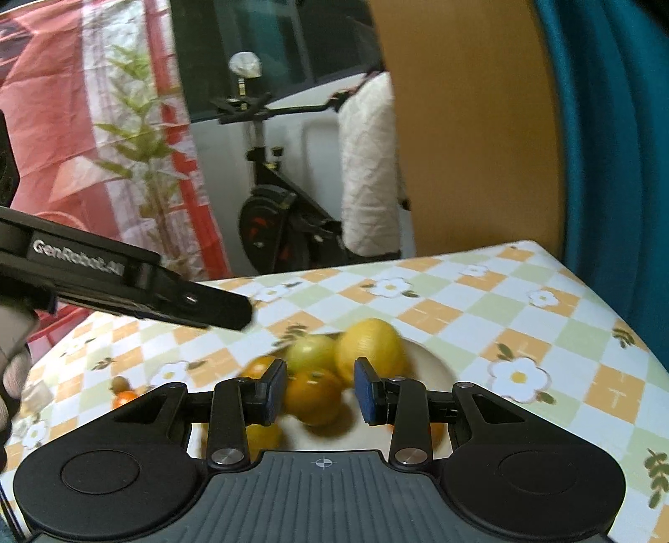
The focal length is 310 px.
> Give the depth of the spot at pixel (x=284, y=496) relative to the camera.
4.7 cm
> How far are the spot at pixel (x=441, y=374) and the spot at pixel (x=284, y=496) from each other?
19.6 cm
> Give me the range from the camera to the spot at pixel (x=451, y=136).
47.0 cm
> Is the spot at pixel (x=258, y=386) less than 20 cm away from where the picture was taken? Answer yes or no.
yes
